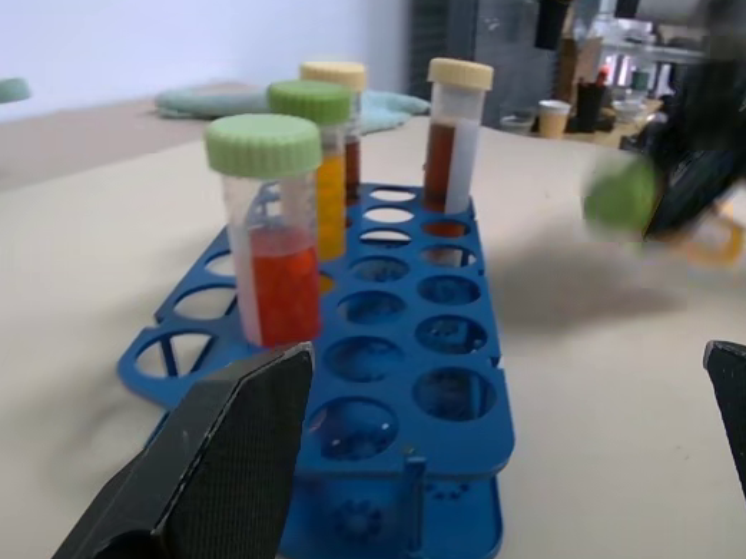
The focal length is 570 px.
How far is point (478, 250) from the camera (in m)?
0.28
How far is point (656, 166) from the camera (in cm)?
26.9
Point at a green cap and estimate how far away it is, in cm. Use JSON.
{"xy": [265, 146], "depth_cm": 16.3}
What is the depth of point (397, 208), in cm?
32.8
